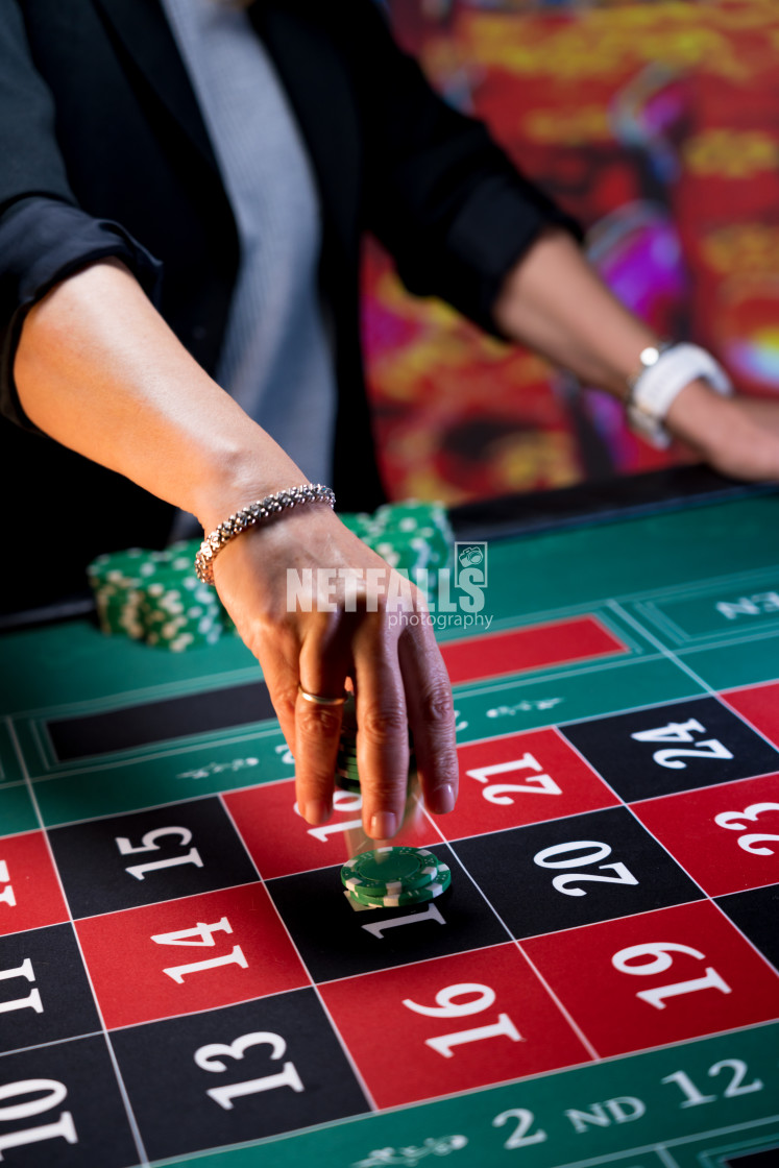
how big is the silver bracelet at (254, 517) lengthwise
Answer in metres.
Answer:
0.056 m
Before I go further, how long is the green casino chip at (406, 896), in metres?
Answer:
0.037 m
Which is closest to the camera between the green casino chip at (406, 896) and the white watch at (668, 386)?
Answer:
The green casino chip
